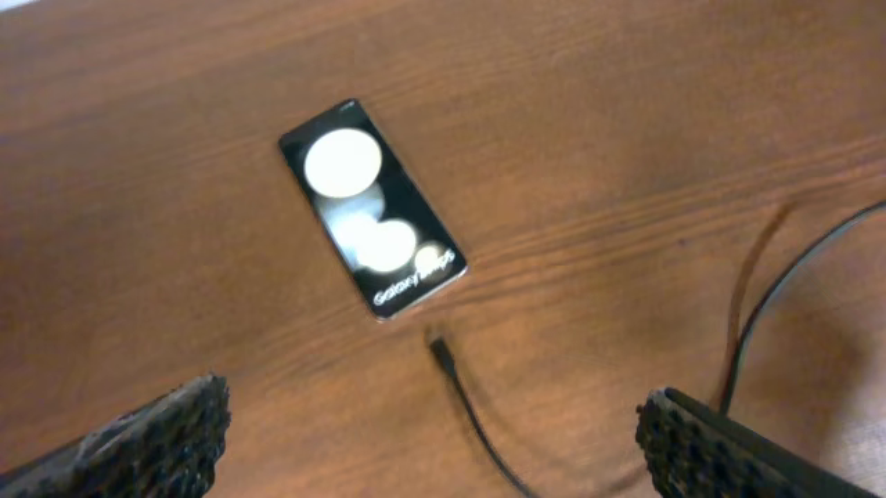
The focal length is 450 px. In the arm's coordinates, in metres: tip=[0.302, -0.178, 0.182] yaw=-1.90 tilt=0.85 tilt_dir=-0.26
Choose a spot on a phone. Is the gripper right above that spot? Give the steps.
Phone: at (402, 256)
Going straight down, the gripper lands at: (466, 426)
Error right in the picture ≈ -0.040 m
Error up in the picture ≈ 0.105 m
Picture right, in the arm's axes = (cos(yaw), sin(yaw)) = (cos(-1.90), sin(-1.90)) = (-0.323, -0.946)
Picture up, in the arm's axes = (-sin(yaw), cos(yaw)) = (0.946, -0.323)
Move = error right × picture right + error up × picture up = -0.040 × (-0.323, -0.946) + 0.105 × (0.946, -0.323) = (0.112, 0.004) m
Goal = tip + move = (0.302, -0.178) + (0.112, 0.004) = (0.414, -0.174) m
Distance to move = √(0.112² + 0.004²) = 0.112 m
Lined up (within 0.02 m)? 0.112 ≥ 0.02, so no
